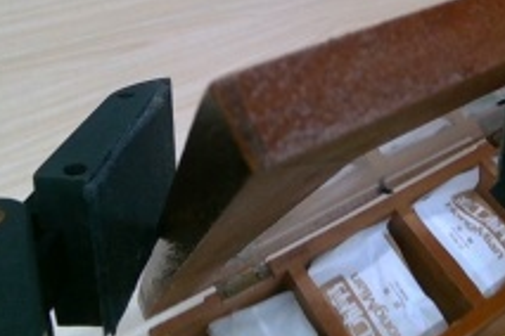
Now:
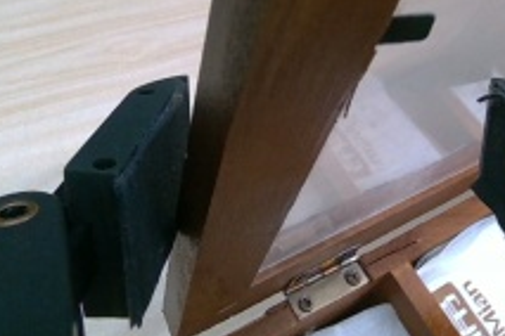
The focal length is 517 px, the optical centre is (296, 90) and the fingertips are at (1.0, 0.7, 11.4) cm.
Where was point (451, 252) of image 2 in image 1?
[338, 254]
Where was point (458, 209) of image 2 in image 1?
[344, 225]
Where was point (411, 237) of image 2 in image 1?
[305, 247]
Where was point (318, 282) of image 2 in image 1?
[237, 279]
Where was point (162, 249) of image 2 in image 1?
[139, 256]
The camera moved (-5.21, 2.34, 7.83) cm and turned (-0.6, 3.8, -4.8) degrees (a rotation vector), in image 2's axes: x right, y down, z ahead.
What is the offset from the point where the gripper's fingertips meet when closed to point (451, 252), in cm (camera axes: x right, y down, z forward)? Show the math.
In image 1: (338, 254)
Lens distortion: small
With the camera's turn undone = (338, 254) rotated by (0.6, -3.8, 4.8) degrees = (290, 249)
Disparity in x = 290 - 451 = -161 px
Pixels from centre = 290 - 296 = -6 px
Depth = (focal length × move right - pixels from centre × move ahead) / disparity = (517 × (-5.21) - (-6) × 7.83) / (-161) = (-2693.57 - (-46.98)) / (-161) = -2646.59 / (-161) = 16.4 cm
Right of the camera = (x - centre x) × depth / focal length = (451 - 296) × 16.4 / 517 = 4.9 cm
Down from the camera = (y - centre y) × depth / focal length = (252 - 90) × 16.4 / 517 = 5.1 cm
Offset = (right, down, depth) - fingertips = (4.9, 5.1, 16.4) - (1.0, 0.7, 11.4) = (3.9, 4.4, 5.0) cm
Would closing now pinch that exact spot? no
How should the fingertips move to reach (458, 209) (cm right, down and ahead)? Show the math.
In image 1: (344, 225)
Lens distortion: small
With the camera's turn undone = (344, 225) rotated by (0.6, -3.8, 4.8) degrees = (298, 221)
Disparity in x = 298 - 458 = -160 px
Pixels from centre = 298 - 296 = 2 px
Depth = (focal length × move right - pixels from centre × move ahead) / disparity = (517 × (-5.21) - 2 × 7.83) / (-160) = (-2693.57 - 15.66) / (-160) = -2709.23 / (-160) = 16.9 cm
Right of the camera = (x - centre x) × depth / focal length = (458 - 296) × 16.9 / 517 = 5.3 cm
Down from the camera = (y - centre y) × depth / focal length = (209 - 90) × 16.9 / 517 = 3.9 cm
Offset = (right, down, depth) - fingertips = (5.3, 3.9, 16.9) - (1.0, 0.7, 11.4) = (4.3, 3.2, 5.5) cm
Would closing now pinch that exact spot? no
